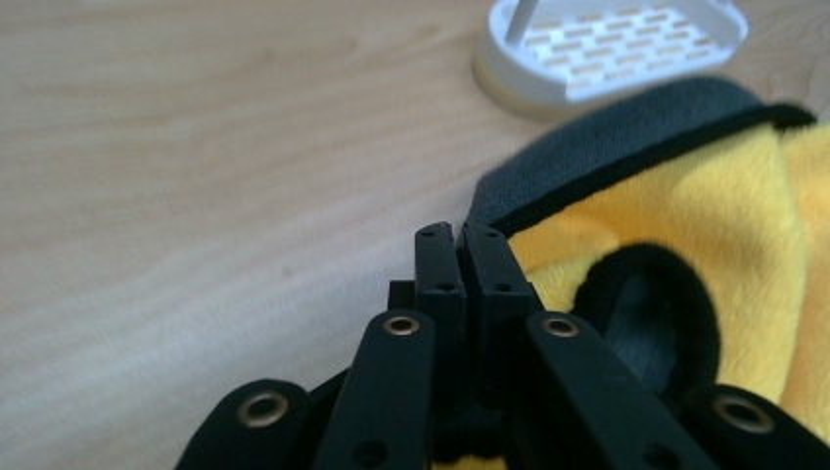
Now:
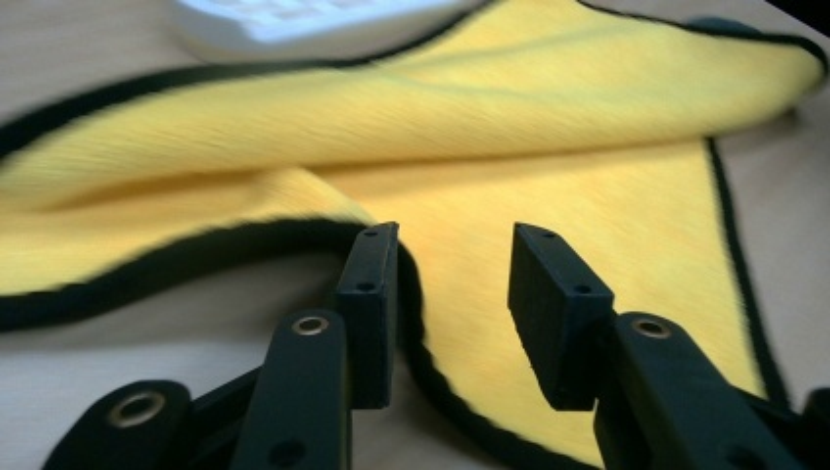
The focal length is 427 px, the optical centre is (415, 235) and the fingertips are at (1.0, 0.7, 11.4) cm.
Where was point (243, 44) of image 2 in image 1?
[556, 101]
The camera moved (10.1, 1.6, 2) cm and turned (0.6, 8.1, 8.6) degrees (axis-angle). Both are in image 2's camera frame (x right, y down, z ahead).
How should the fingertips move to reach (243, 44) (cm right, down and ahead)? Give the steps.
Match in image 1: (556, 101)
Lens distortion: small
Without the rotation = (556, 101) rotated by (-0.6, -8.1, -8.6) degrees = (471, 96)
Disparity in x = 471 − 243 = 228 px
Pixels from centre = 471 − 415 = 56 px
Depth = (focal length × move right − pixels from centre × move ahead) / disparity = (427 × 10.1 − 56 × 2) / 228 = (4312.7 − 112) / 228 = 4200.7 / 228 = 18.4 cm
Right of the camera = (x − centre x) × depth / focal length = (243 − 415) × 18.4 / 427 = -7.4 cm
Down from the camera = (y − centre y) × depth / focal length = (44 − 235) × 18.4 / 427 = -8.2 cm
Offset = (right, down, depth) − fingertips = (-7.4, -8.2, 18.4) − (1.0, 0.7, 11.4) = (-8.4, -8.9, 7.0) cm
Would closing now pinch that exact spot? no
